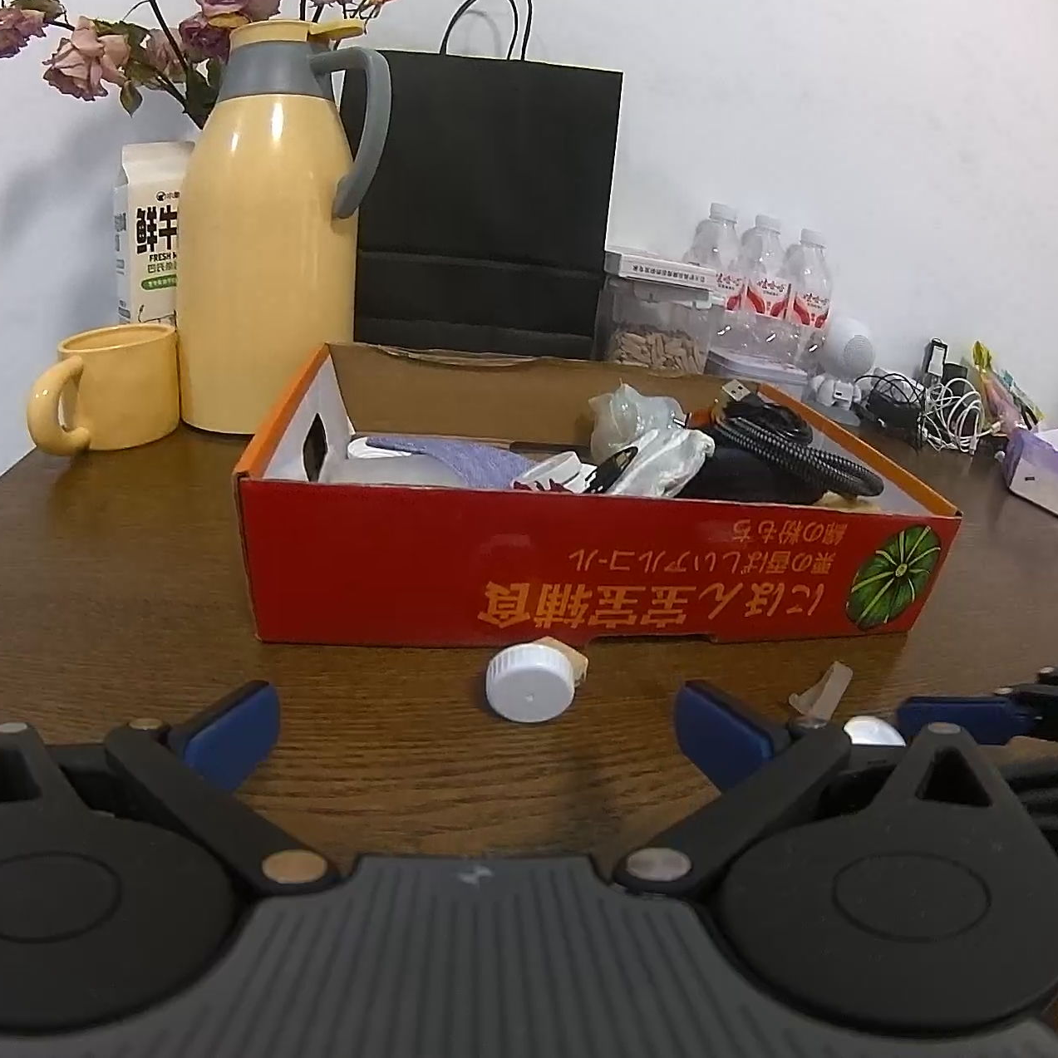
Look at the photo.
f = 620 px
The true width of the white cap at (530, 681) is 1.1 inches.
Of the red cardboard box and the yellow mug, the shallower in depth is the red cardboard box.
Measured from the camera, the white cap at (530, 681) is 7.8 inches away.
